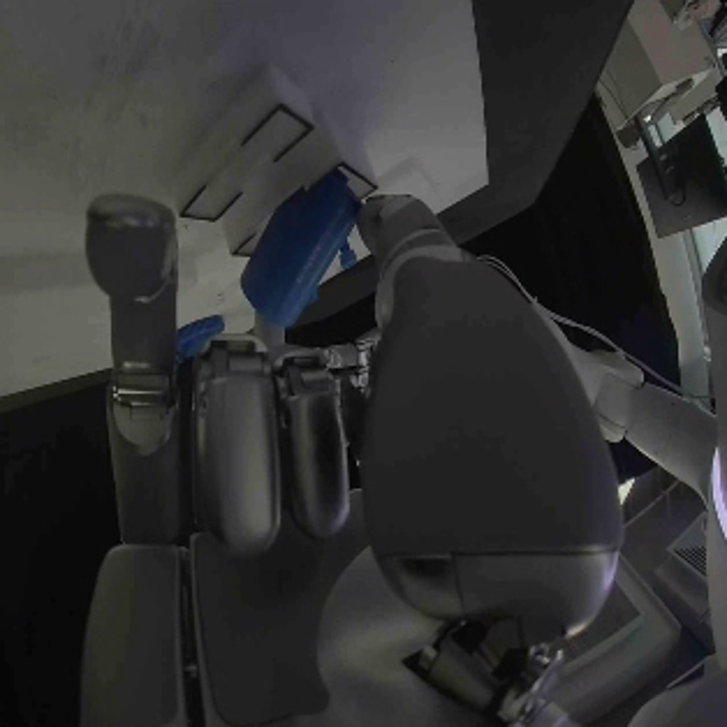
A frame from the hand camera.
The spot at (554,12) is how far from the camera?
about 9.0cm

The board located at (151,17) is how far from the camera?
about 4.2cm

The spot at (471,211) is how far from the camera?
about 38.7cm

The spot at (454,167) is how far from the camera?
about 21.8cm

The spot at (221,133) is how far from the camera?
about 8.5cm

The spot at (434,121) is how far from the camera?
about 14.4cm

